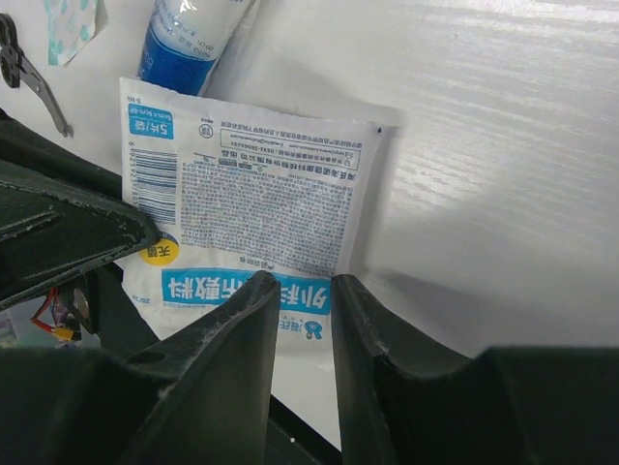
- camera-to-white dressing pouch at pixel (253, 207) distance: 15.6 centimeters
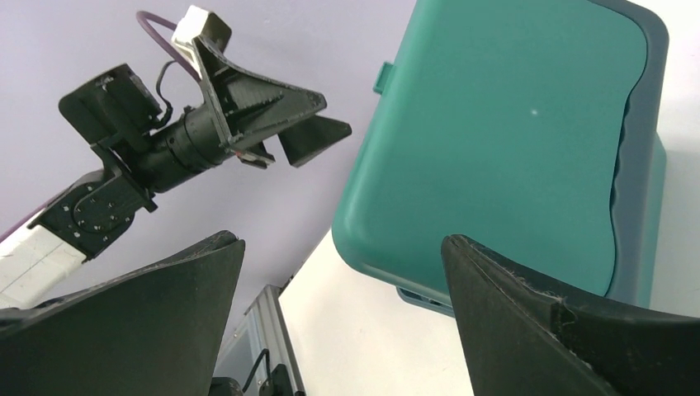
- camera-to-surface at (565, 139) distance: 18.2 centimeters
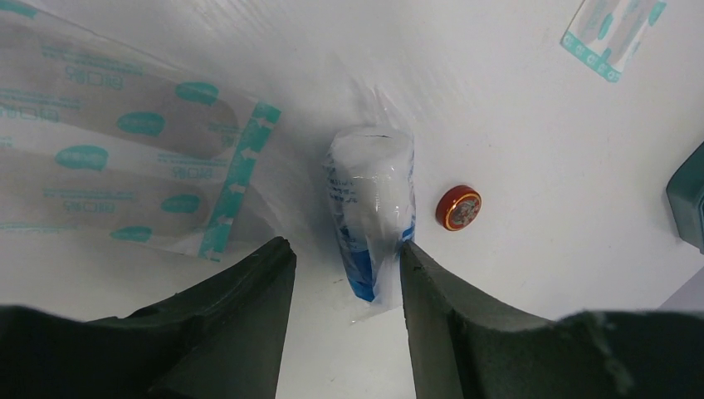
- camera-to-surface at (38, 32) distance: 8.8 centimeters
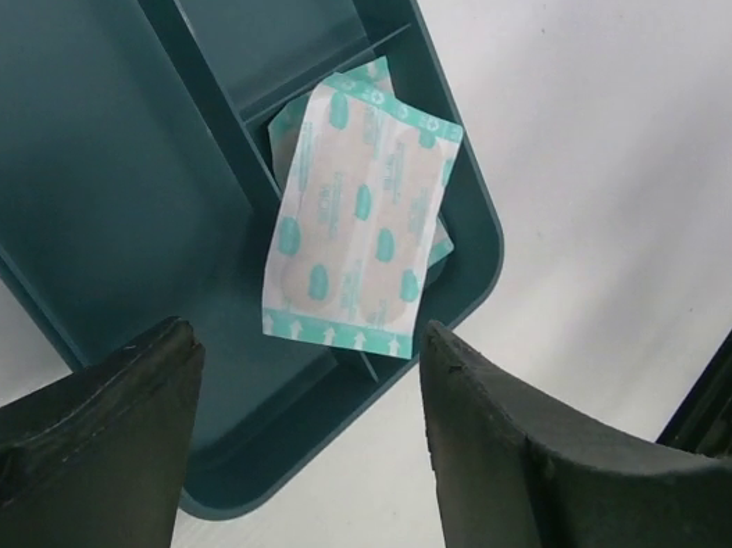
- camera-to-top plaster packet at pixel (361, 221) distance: 20.5 centimeters
